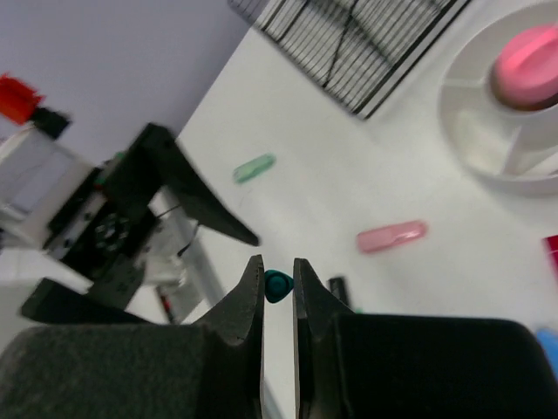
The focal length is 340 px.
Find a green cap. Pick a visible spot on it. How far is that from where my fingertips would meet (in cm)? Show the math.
Where the fingertips would meet: at (278, 265), depth ~ 14.9 cm
Green cap: at (278, 285), depth ~ 12.2 cm
Ahead = object depth - fingertip depth = 12.2 - 14.9 = -2.7 cm
Right of the fingertips ~ 0.0 cm
Down from the fingertips ~ 0.3 cm
Total distance = sqrt(ahead**2 + right**2 + down**2) = sqrt((-2.7)**2 + 0.0**2 + 0.3**2) = 2.7 cm
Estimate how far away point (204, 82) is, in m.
0.731
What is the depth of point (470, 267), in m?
0.360
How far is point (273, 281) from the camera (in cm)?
12.2
